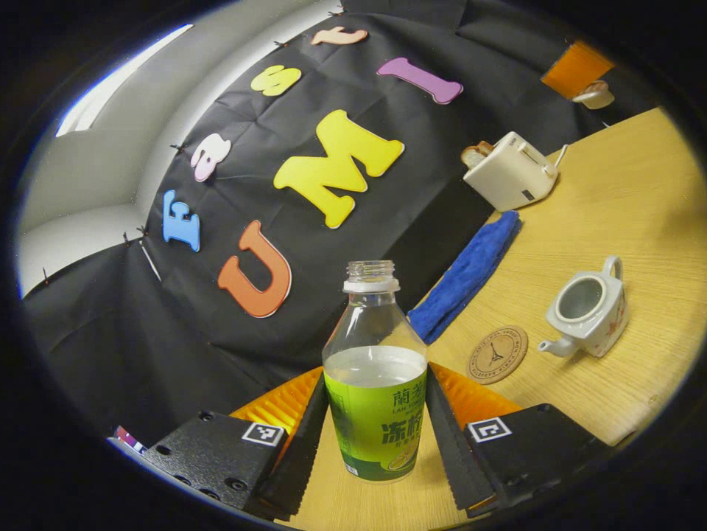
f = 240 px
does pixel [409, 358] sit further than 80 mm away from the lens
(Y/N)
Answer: Y
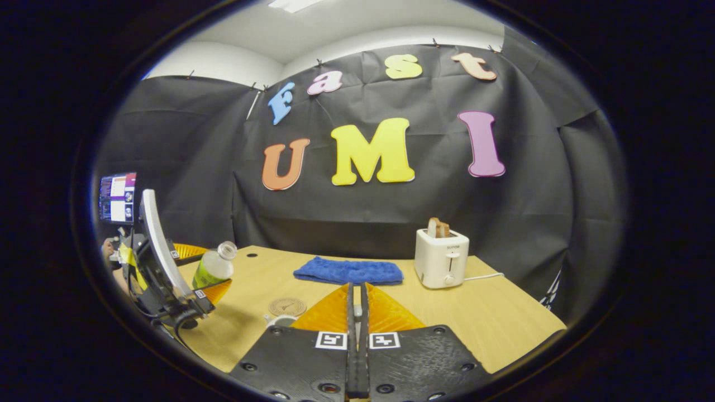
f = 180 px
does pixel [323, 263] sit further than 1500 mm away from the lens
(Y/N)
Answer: N
